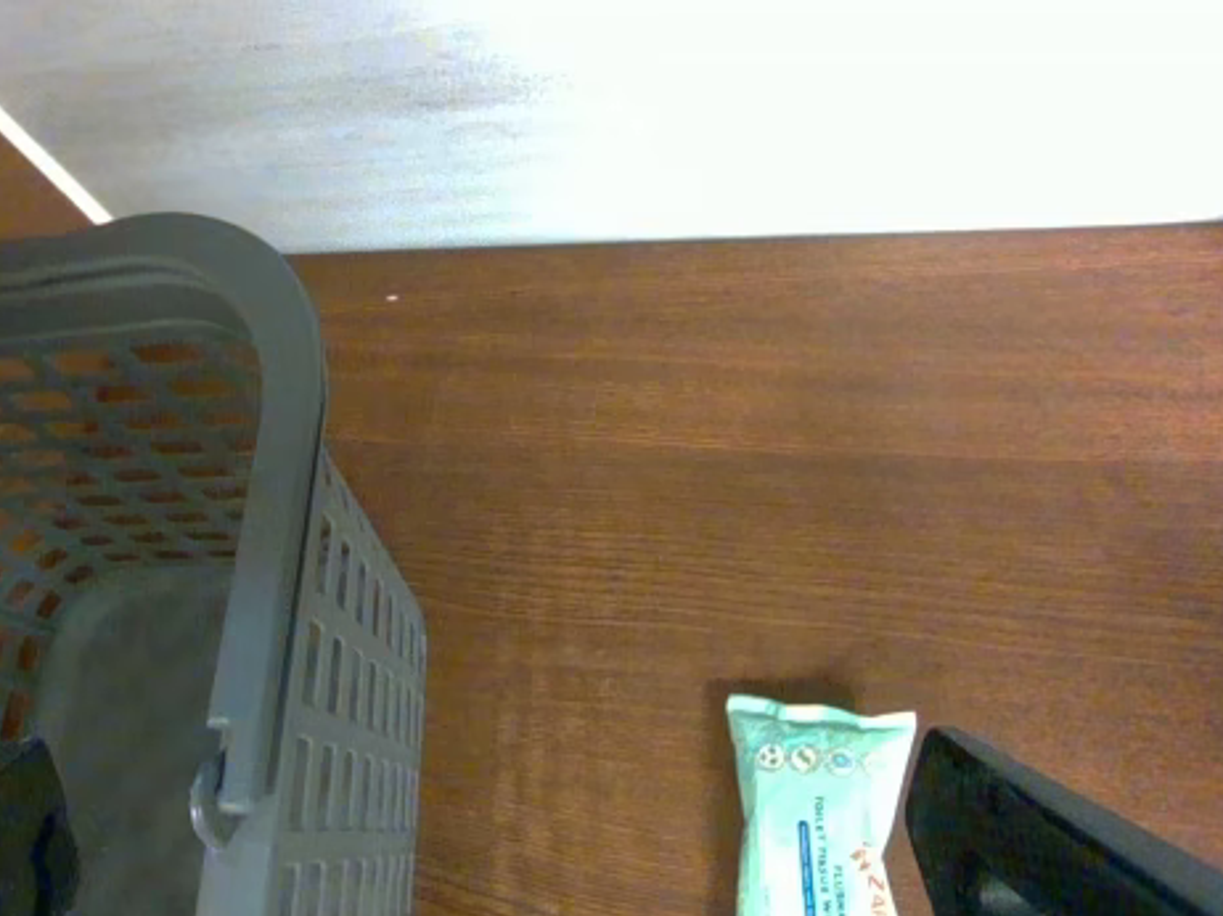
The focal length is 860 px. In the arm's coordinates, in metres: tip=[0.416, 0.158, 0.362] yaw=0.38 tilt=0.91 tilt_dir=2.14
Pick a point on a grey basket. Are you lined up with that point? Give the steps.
Grey basket: pixel (3, 520)
Going straight down, the gripper lands at: (665, 853)
Gap right in the image: about -0.328 m
Gap up in the image: about 0.157 m
Image right, in the arm's axes = (cos(yaw), sin(yaw)) = (cos(0.38), sin(0.38)) = (0.929, 0.371)
Image up, in the arm's axes = (-sin(yaw), cos(yaw)) = (-0.371, 0.929)
Move = gap right * image right + gap up * image up = -0.328 * (0.929, 0.371) + 0.157 * (-0.371, 0.929) = (-0.363, 0.024) m
Goal = tip + move = (0.416, 0.158) + (-0.363, 0.024) = (0.053, 0.182) m
Length of the move = sqrt((-0.363)^2 + 0.024^2) = 0.364 m
Lined up (within 0.02 m)? 0.364 >= 0.02, so no
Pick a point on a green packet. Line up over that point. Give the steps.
Green packet: pixel (821, 755)
Going straight down, the gripper lands at: (665, 853)
Gap right in the image: about 0.076 m
Gap up in the image: about 0.041 m
Image right, in the arm's axes = (cos(yaw), sin(yaw)) = (cos(0.38), sin(0.38)) = (0.929, 0.371)
Image up, in the arm's axes = (-sin(yaw), cos(yaw)) = (-0.371, 0.929)
Move = gap right * image right + gap up * image up = 0.076 * (0.929, 0.371) + 0.041 * (-0.371, 0.929) = (0.055, 0.066) m
Goal = tip + move = (0.416, 0.158) + (0.055, 0.066) = (0.471, 0.224) m
Length of the move = sqrt(0.055^2 + 0.066^2) = 0.086 m
Lined up already (within 0.02 m)? 0.086 >= 0.02, so no
